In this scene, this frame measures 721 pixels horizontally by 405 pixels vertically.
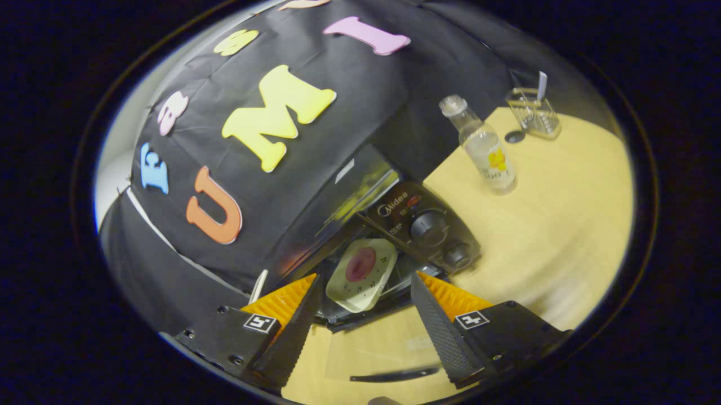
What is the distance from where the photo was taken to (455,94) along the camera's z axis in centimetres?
43.3

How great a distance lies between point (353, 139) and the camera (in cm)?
51.0

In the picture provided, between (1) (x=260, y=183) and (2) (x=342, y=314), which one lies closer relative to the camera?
(2) (x=342, y=314)

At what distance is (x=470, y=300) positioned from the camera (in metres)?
0.086

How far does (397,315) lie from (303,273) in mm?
191

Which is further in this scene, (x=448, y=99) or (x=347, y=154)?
(x=347, y=154)

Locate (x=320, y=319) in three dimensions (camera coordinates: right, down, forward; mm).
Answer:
(-78, 243, 272)

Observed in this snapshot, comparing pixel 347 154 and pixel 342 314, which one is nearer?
pixel 342 314

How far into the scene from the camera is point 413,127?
0.495m

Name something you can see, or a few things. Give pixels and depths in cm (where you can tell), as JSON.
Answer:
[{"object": "oven", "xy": [388, 225], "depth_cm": 15.8}, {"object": "food", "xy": [361, 264]}, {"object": "pale squarish plate", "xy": [369, 287]}]

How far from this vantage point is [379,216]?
15.4 cm

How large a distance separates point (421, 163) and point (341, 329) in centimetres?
56.5

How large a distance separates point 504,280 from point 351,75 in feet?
2.171

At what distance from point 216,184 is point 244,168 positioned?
0.499 feet

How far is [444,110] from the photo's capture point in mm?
208

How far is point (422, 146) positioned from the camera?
1.717 feet

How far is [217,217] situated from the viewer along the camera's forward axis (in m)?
0.551

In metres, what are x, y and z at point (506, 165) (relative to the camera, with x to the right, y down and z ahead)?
(0.231, -0.075, 0.209)
